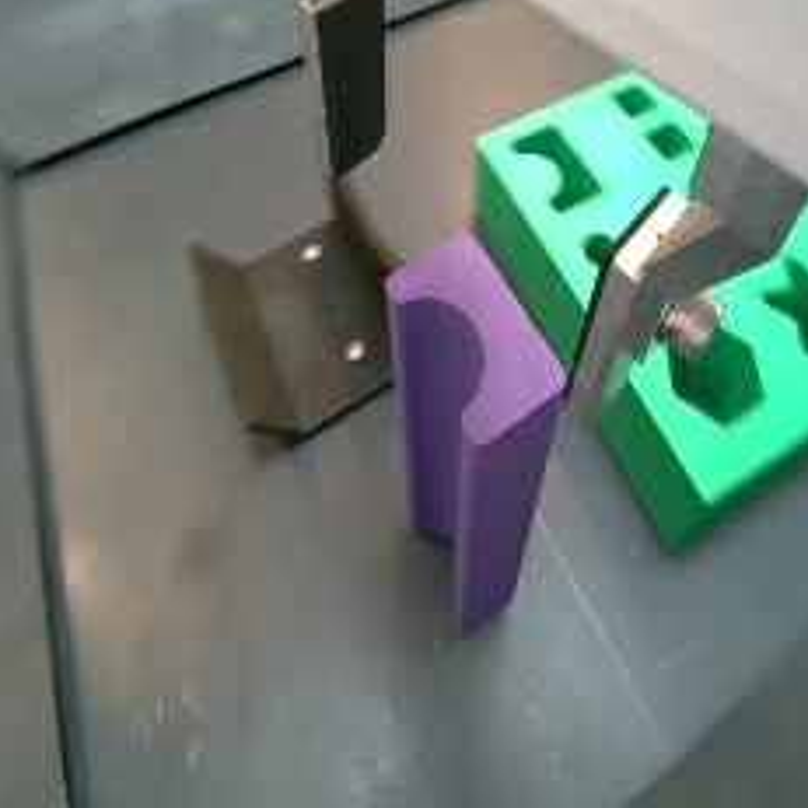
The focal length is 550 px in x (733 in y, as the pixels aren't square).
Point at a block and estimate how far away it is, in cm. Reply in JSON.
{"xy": [463, 341], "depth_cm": 19.0}
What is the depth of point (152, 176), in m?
0.445
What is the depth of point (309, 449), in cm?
33.1
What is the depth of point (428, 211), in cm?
42.0
